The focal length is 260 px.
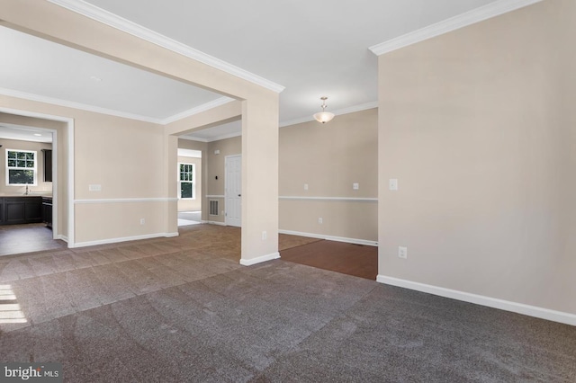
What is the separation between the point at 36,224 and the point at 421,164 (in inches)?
423

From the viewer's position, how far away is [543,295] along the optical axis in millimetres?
2256

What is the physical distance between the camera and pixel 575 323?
213 centimetres

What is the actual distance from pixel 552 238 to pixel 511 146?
2.78ft

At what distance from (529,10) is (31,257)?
711 centimetres

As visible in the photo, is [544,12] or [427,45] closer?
[544,12]

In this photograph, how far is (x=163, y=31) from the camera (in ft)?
8.96

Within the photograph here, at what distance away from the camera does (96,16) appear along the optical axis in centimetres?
240

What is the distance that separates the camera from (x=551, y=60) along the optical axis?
2.23 m

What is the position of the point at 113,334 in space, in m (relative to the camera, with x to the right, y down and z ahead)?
(-1.34, 1.10, 2.01)

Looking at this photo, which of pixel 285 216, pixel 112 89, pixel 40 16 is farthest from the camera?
pixel 285 216

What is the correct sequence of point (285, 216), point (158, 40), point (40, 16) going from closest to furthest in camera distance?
point (40, 16), point (158, 40), point (285, 216)

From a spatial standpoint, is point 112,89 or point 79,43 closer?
point 79,43

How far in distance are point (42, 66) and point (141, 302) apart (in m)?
3.38

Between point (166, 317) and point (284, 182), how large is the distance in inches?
188

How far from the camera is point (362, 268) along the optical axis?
12.3 ft

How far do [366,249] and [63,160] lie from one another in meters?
6.55

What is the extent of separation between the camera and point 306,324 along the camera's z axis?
218 centimetres

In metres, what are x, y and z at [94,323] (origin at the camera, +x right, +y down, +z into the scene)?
(-1.62, 1.10, 2.19)

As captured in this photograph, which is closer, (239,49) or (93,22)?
(93,22)

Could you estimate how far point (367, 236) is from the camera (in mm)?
5293

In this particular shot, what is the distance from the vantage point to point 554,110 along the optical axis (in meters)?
2.21

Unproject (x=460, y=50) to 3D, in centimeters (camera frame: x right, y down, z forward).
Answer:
(175, -143, 264)
